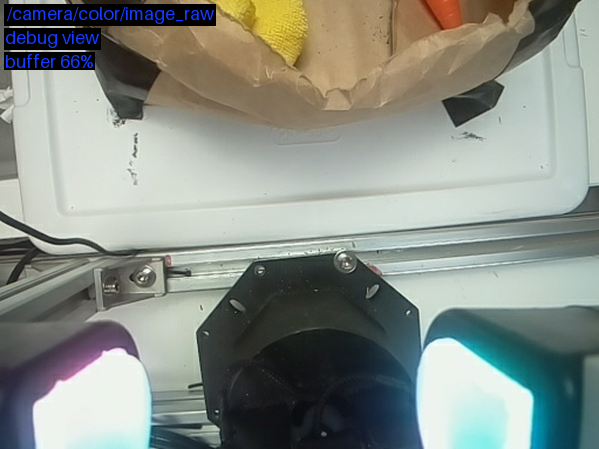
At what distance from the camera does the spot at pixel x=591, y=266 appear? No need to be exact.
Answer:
The camera is 292 mm from the spot at pixel x=591, y=266.
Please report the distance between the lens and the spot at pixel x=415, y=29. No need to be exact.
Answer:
257 mm from the camera.
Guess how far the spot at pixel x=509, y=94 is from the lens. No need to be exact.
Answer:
280 mm, roughly.
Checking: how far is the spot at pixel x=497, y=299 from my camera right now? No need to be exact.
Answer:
It's roughly 290 mm from the lens.
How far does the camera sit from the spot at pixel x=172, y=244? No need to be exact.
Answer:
That's 273 mm.
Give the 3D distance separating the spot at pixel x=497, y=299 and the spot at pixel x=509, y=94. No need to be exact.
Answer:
roughly 149 mm
